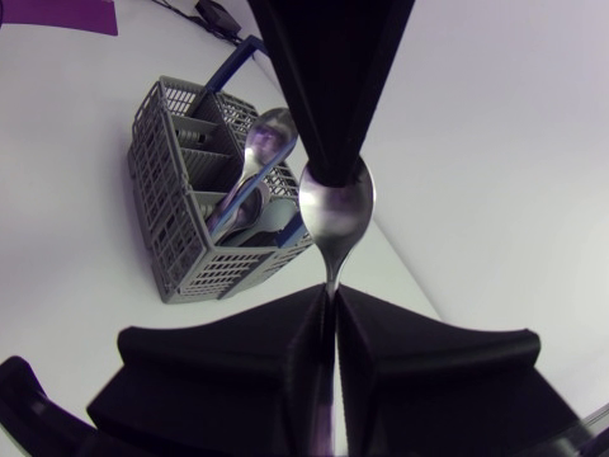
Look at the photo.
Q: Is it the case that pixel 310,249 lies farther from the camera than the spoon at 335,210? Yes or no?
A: Yes
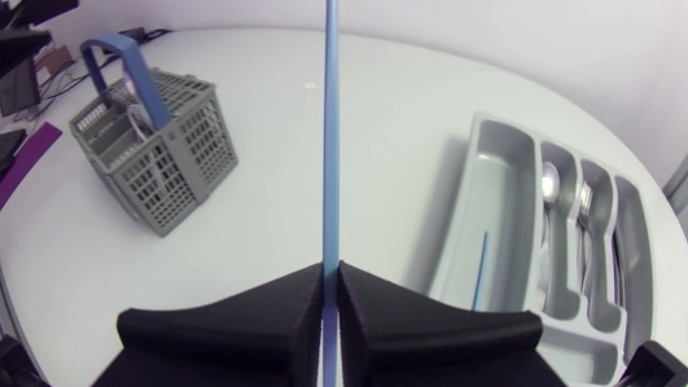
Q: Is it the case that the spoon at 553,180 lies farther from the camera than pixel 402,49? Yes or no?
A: No
